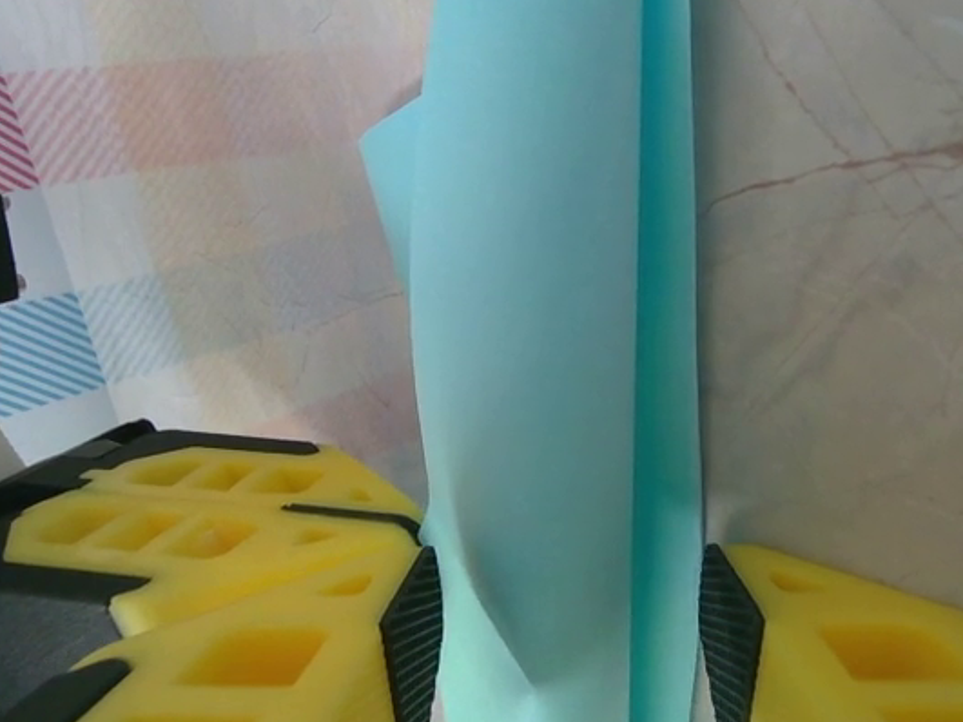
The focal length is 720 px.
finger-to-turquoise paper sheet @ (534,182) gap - 52mm
